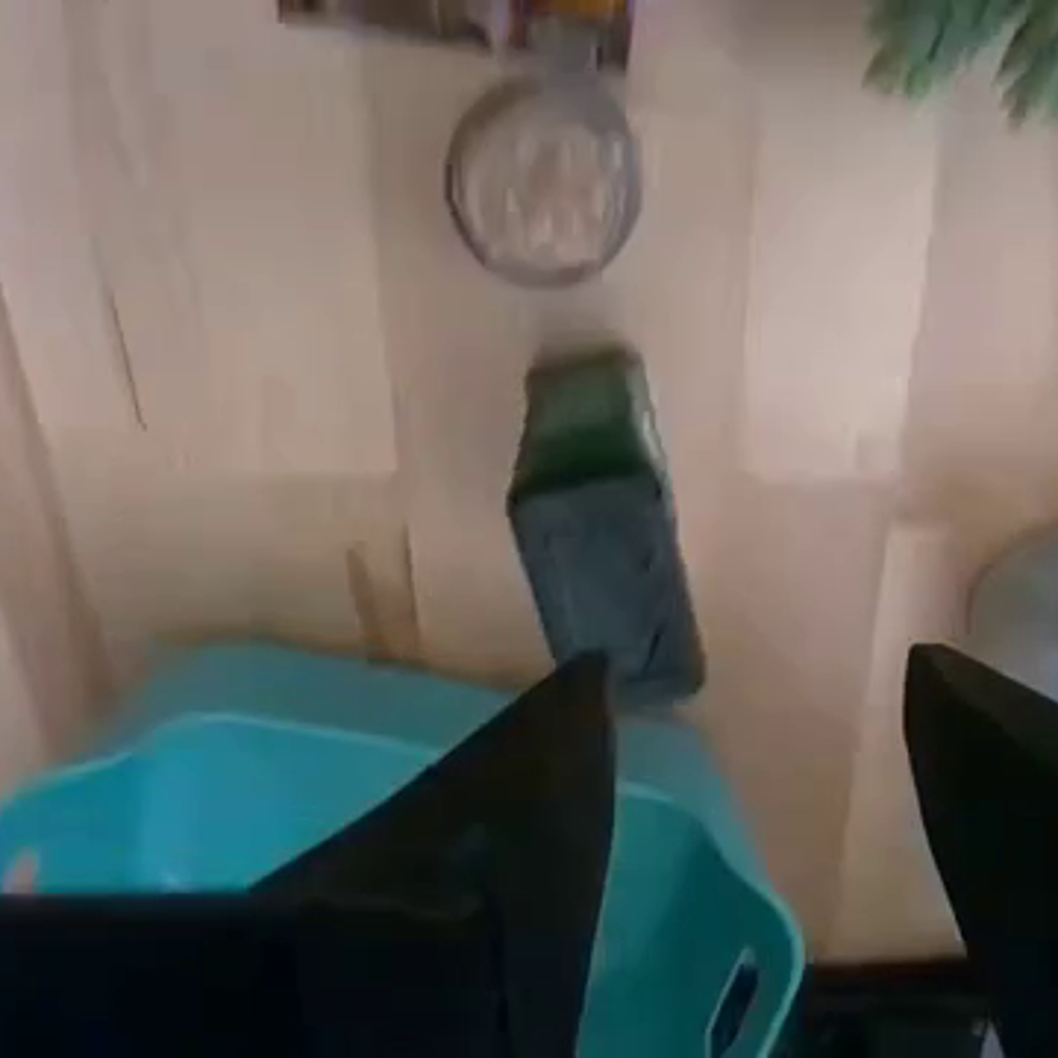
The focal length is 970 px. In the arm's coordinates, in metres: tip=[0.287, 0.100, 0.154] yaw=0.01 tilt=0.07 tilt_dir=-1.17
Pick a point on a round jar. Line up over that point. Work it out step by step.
Round jar: pixel (542, 171)
Going straight down, the gripper lands at: (690, 348)
Offset right in the picture ~ -0.031 m
Offset up in the picture ~ 0.049 m
Picture right, in the arm's axes = (cos(yaw), sin(yaw)) = (cos(0.01), sin(0.01)) = (1.000, 0.010)
Picture up, in the arm's axes = (-sin(yaw), cos(yaw)) = (-0.010, 1.000)
Move = offset right * picture right + offset up * picture up = -0.031 * (1.000, 0.010) + 0.049 * (-0.010, 1.000) = (-0.031, 0.049) m
Goal = tip + move = (0.287, 0.100) + (-0.031, 0.049) = (0.256, 0.149) m
Length of the move = sqrt((-0.031)**2 + 0.049**2) = 0.058 m
Lined up to begin with (within 0.02 m)? 0.058 >= 0.02, so no
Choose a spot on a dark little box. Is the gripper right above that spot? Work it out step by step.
Dark little box: pixel (606, 524)
Going straight down, the gripper lands at: (690, 348)
Offset right in the picture ~ -0.020 m
Offset up in the picture ~ -0.015 m
Picture right, in the arm's axes = (cos(yaw), sin(yaw)) = (cos(0.01), sin(0.01)) = (1.000, 0.010)
Picture up, in the arm's axes = (-sin(yaw), cos(yaw)) = (-0.010, 1.000)
Move = offset right * picture right + offset up * picture up = -0.020 * (1.000, 0.010) + (-0.015) * (-0.010, 1.000) = (-0.020, -0.015) m
Goal = tip + move = (0.287, 0.100) + (-0.020, -0.015) = (0.267, 0.085) m
Length of the move = sqrt((-0.020)**2 + (-0.015)**2) = 0.025 m
Lined up (within 0.02 m)? 0.025 >= 0.02, so no
